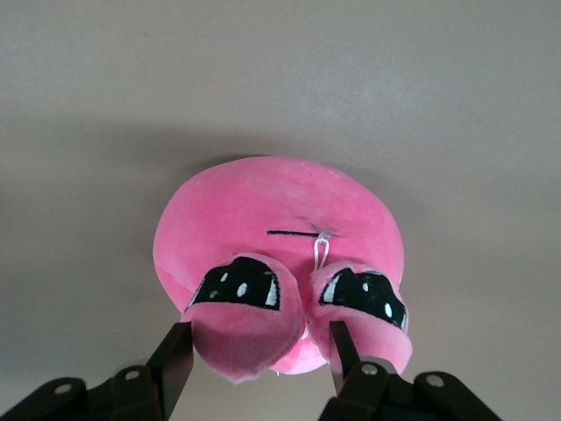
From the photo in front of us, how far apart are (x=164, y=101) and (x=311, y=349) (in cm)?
23.6

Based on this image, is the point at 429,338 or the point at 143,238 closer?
the point at 143,238

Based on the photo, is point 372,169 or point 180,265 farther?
point 372,169

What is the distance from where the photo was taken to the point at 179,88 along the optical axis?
294 millimetres

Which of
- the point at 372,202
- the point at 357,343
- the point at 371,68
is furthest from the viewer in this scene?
the point at 371,68

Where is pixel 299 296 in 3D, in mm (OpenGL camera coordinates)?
(8, -41, -165)

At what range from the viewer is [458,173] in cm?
31.4

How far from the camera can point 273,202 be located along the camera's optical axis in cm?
20.2

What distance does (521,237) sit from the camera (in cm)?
33.1

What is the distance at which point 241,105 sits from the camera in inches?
11.72

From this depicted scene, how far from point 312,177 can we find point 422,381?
0.473 ft

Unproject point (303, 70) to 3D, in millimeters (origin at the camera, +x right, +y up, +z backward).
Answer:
(18, 121, -290)

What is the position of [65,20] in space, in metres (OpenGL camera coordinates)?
(-0.181, 0.159, -0.279)

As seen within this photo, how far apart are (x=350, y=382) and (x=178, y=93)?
0.887 ft

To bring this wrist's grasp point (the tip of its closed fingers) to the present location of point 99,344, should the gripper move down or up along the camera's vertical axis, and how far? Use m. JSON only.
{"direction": "down", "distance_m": 0.082}

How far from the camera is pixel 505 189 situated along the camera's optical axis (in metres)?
0.318

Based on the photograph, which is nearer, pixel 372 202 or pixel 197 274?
pixel 197 274

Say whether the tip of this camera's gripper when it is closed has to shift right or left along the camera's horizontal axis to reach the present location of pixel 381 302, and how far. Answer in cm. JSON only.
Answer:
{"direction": "right", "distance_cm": 5.9}

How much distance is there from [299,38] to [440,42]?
12.0 centimetres

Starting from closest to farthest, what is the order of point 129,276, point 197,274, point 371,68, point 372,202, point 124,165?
point 197,274
point 372,202
point 371,68
point 124,165
point 129,276

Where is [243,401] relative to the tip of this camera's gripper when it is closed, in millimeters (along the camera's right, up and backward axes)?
(-34, -154, -217)

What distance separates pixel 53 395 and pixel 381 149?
284 mm

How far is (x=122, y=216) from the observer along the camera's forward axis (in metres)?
0.324

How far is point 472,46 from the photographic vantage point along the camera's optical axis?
0.937 ft

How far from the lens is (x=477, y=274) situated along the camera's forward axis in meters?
0.341

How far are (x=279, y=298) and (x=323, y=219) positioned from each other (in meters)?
0.063

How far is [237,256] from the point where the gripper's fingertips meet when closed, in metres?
0.041
